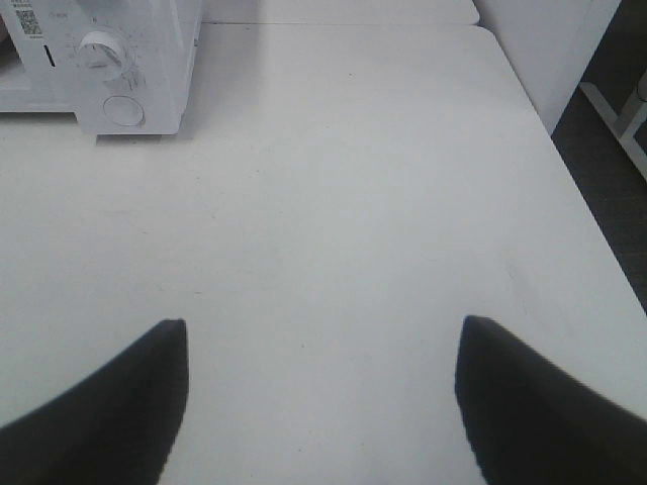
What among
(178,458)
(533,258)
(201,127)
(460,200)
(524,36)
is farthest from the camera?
(524,36)

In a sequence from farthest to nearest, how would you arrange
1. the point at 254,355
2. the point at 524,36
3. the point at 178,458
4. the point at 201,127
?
the point at 524,36 > the point at 201,127 > the point at 254,355 > the point at 178,458

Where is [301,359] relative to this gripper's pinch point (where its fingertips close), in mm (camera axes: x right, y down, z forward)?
(-16, 70, 258)

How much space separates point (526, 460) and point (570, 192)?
0.475 metres

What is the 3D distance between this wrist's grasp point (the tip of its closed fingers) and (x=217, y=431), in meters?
0.259

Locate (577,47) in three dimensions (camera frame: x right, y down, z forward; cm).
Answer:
(26.6, -18.3, 53.3)

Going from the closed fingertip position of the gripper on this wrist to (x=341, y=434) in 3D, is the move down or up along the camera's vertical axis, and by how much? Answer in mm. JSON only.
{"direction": "down", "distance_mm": 112}

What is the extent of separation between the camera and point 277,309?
405mm

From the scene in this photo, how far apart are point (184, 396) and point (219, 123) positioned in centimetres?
46.3

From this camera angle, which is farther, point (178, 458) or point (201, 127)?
point (201, 127)

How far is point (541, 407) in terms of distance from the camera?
8.3 centimetres

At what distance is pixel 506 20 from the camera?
0.666m

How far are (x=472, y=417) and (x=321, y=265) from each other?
32.4cm

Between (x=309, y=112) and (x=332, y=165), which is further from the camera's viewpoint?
(x=309, y=112)

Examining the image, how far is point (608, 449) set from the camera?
6.7 cm

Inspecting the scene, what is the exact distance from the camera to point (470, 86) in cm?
61.7

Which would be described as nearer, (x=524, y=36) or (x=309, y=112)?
(x=309, y=112)

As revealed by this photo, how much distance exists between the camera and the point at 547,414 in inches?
3.18

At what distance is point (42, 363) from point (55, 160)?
0.219 meters

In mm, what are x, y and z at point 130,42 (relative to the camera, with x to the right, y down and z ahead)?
(-162, -152, 429)

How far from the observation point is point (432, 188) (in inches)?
19.72

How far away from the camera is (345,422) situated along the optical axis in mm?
350

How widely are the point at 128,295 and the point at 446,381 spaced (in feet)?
0.837

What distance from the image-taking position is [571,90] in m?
0.572

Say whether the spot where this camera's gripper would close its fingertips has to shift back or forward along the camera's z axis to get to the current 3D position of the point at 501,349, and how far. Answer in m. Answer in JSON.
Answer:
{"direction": "back", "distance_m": 0.021}

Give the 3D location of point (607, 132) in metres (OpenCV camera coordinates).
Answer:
(1.008, -0.321, 1.812)

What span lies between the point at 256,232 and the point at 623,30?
8.099ft
